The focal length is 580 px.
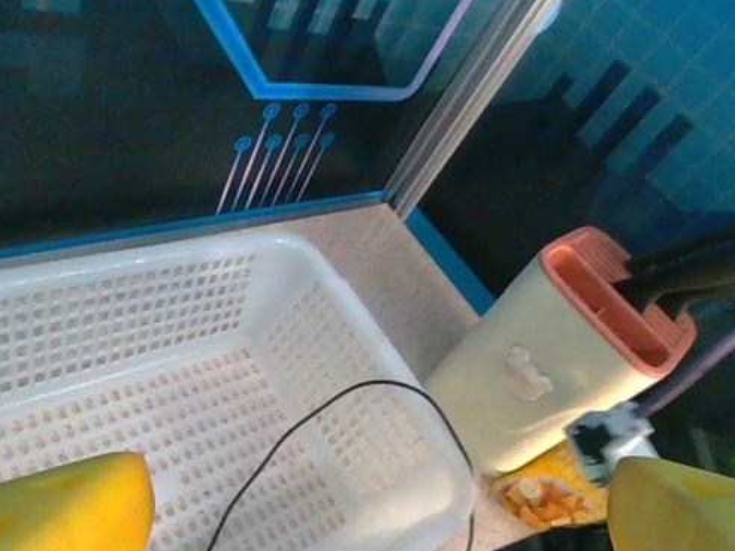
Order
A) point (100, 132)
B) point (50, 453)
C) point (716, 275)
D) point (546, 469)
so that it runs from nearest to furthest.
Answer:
point (50, 453) → point (716, 275) → point (100, 132) → point (546, 469)

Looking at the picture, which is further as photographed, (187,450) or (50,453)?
(187,450)

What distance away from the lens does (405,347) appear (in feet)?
2.02

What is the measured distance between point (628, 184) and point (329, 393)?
0.39 meters

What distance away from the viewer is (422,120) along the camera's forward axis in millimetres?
723

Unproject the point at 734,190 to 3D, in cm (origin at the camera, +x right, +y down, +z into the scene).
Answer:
(34.7, -8.0, 54.3)

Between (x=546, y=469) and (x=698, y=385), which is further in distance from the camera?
(x=698, y=385)

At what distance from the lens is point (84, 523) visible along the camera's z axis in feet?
0.24

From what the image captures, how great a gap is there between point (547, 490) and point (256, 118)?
437 mm

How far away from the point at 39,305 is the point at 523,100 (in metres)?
0.54

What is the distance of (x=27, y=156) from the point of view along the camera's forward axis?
43.6 cm

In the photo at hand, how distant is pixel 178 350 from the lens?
47.4 centimetres

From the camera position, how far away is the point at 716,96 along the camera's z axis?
536 mm

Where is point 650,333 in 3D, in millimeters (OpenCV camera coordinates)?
(222, 46, 453)

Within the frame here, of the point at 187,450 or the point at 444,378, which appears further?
the point at 444,378

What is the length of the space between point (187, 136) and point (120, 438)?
26.3 centimetres

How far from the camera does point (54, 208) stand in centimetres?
49.0

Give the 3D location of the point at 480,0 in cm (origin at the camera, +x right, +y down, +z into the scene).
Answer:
(11.8, -28.8, 60.5)

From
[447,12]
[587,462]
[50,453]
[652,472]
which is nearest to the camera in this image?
[652,472]

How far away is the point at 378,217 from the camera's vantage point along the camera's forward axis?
0.75m

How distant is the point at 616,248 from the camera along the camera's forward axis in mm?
522

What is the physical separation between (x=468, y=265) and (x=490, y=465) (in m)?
0.30
